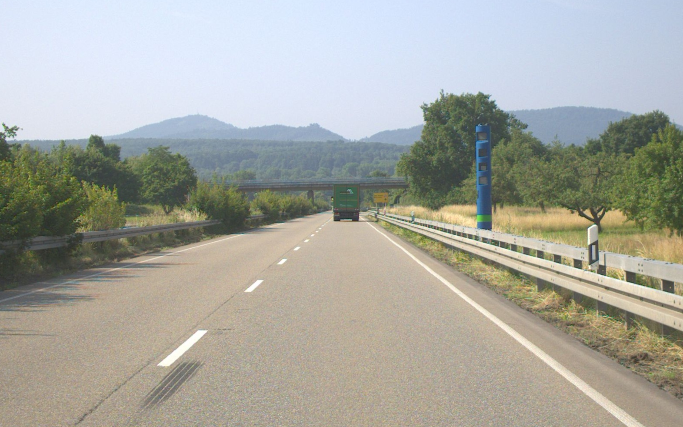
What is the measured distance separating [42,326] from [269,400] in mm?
7165

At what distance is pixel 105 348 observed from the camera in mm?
15484

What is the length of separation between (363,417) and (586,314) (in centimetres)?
1094

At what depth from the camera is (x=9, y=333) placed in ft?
56.6

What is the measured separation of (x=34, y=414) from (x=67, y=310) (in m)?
10.3

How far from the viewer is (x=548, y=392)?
12.2 m

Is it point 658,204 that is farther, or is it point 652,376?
point 658,204

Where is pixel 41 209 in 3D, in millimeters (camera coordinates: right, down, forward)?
(-6256, -84, 31183)

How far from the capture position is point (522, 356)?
15.1 metres

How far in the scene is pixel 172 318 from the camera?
1936cm

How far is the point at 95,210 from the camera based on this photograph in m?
38.0

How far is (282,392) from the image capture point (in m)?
12.0

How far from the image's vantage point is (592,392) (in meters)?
12.2

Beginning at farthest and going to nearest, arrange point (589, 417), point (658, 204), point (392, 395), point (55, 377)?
point (658, 204), point (55, 377), point (392, 395), point (589, 417)

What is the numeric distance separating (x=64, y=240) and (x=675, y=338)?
23350mm

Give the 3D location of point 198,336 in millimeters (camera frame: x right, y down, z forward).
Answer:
(-1642, 1407, 17109)

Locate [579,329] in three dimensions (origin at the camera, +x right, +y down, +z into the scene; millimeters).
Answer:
(3008, 1460, 18798)

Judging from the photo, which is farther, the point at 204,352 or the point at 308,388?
the point at 204,352

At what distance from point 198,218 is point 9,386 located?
180 feet

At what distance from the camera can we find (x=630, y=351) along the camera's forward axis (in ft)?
52.9

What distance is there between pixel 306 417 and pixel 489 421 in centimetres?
132

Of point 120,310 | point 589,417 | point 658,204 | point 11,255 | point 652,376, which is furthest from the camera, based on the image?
point 658,204
